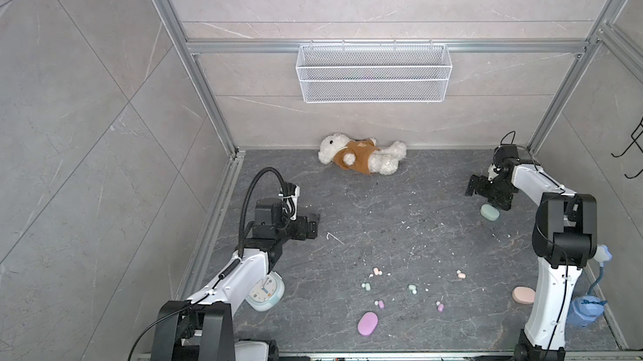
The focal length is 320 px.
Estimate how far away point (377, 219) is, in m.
1.035
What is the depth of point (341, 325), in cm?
82.5
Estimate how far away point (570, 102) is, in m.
1.072
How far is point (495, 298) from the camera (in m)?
0.872
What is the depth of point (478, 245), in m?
0.973
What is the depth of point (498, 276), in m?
0.912
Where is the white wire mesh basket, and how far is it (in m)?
(374, 77), 0.959 m
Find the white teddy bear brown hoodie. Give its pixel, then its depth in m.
(363, 154), 1.092 m
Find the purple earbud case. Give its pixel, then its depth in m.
(368, 322), 0.808 m
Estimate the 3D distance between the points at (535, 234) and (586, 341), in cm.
41.2
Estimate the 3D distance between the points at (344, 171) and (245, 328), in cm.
57.9
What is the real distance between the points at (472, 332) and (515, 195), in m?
0.502
